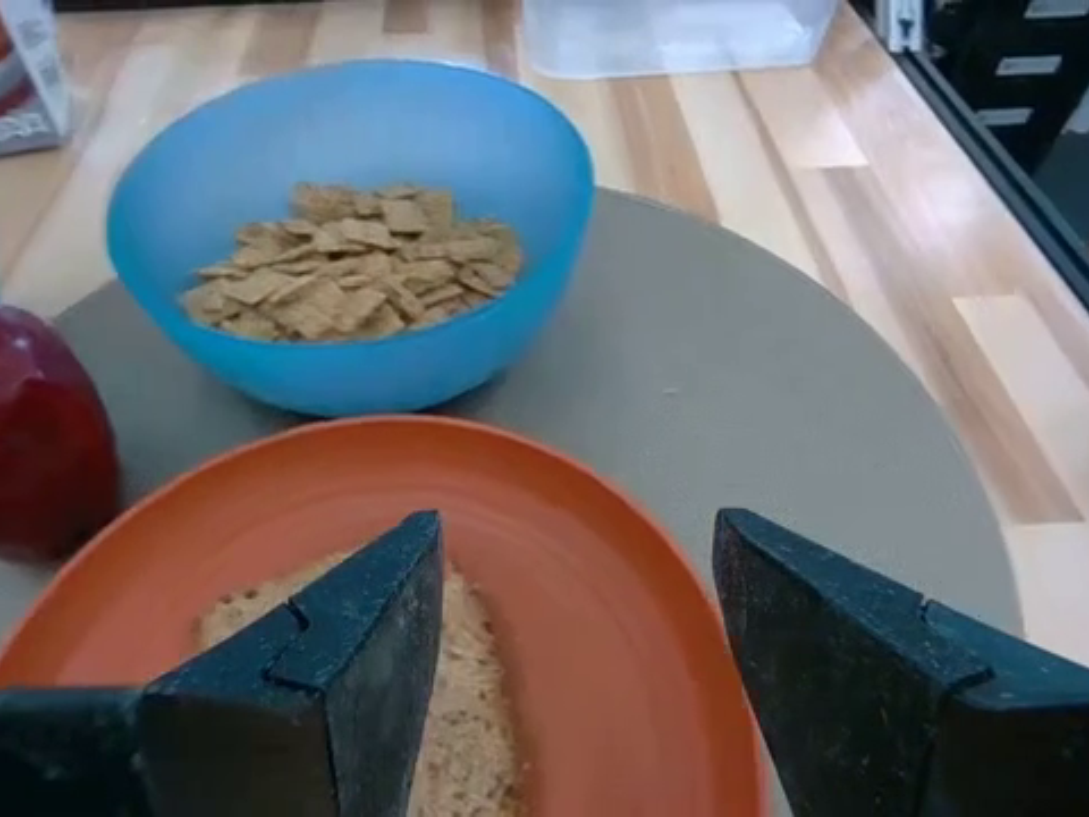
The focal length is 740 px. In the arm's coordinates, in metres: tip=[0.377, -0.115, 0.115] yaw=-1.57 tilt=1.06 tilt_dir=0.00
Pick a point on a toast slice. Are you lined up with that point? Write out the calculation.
Toast slice: pixel (459, 704)
Spot straight below the gripper: (552, 762)
Error right in the image ≈ -0.025 m
Error up in the image ≈ 0.012 m
Image right, in the arm's axes = (cos(yaw), sin(yaw)) = (cos(-1.57), sin(-1.57)) = (0.001, -1.000)
Image up, in the arm's axes = (-sin(yaw), cos(yaw)) = (1.000, 0.001)
Move = error right × image right + error up × image up = -0.025 × (0.001, -1.000) + 0.012 × (1.000, 0.001) = (0.012, 0.025) m
New position = tip + move = (0.377, -0.115) + (0.012, 0.025) = (0.389, -0.090) m
Length of the move = √(0.012² + 0.025²) = 0.028 m
Lined up (within 0.02 m)? 0.028 ≥ 0.02, so no
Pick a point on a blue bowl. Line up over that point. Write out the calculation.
Blue bowl: pixel (348, 228)
Spot straight below the gripper: (552, 762)
Error right in the image ≈ -0.078 m
Error up in the image ≈ 0.195 m
Image right, in the arm's axes = (cos(yaw), sin(yaw)) = (cos(-1.57), sin(-1.57)) = (0.001, -1.000)
Image up, in the arm's axes = (-sin(yaw), cos(yaw)) = (1.000, 0.001)
Move = error right × image right + error up × image up = -0.078 × (0.001, -1.000) + 0.195 × (1.000, 0.001) = (0.195, 0.078) m
New position = tip + move = (0.377, -0.115) + (0.195, 0.078) = (0.572, -0.037) m
Length of the move = √(0.195² + 0.078²) = 0.210 m
Already lined up (within 0.02 m)? 0.210 ≥ 0.02, so no
